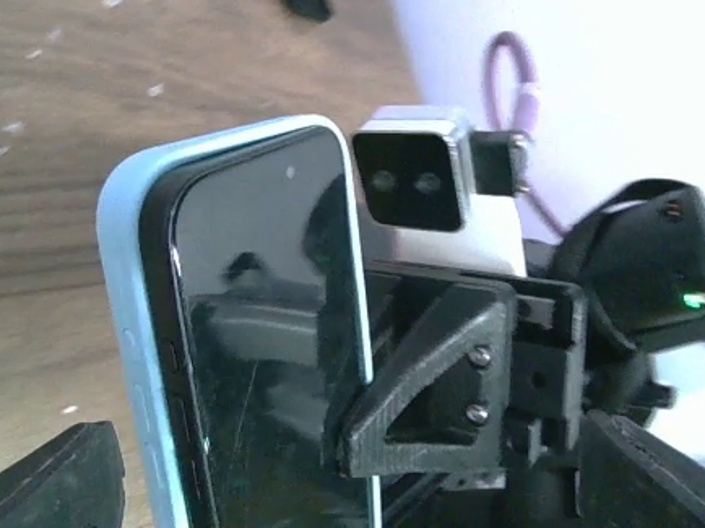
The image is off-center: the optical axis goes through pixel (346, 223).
Relative to the gripper's fingertips, what are the x, y and z of the phone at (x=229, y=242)? Camera axes x right, y down, z forward; units centimetres. -> (-2.5, -3.1, 3.7)
